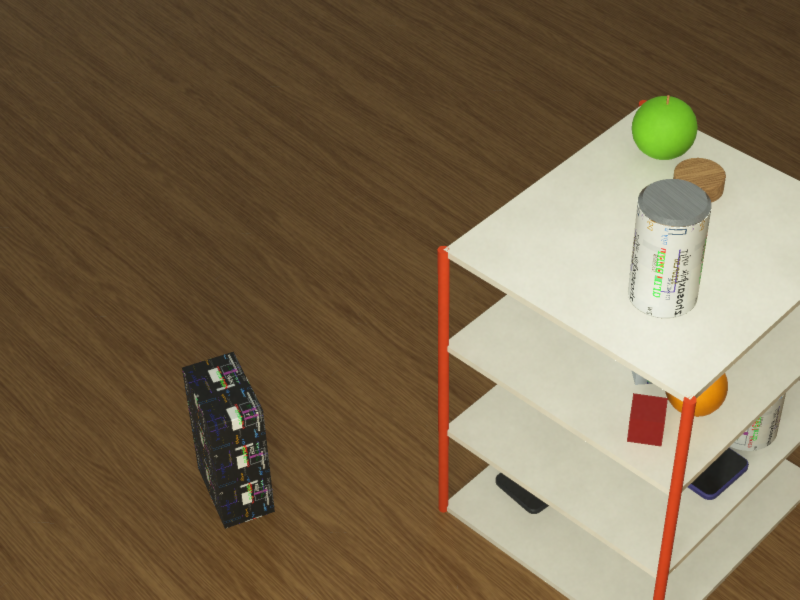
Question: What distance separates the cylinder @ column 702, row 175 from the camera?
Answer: approximately 1.61 metres

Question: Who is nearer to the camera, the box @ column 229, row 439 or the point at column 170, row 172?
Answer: the box @ column 229, row 439

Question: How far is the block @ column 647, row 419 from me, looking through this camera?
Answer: approximately 1.53 metres

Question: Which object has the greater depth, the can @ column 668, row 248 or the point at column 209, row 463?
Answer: the point at column 209, row 463

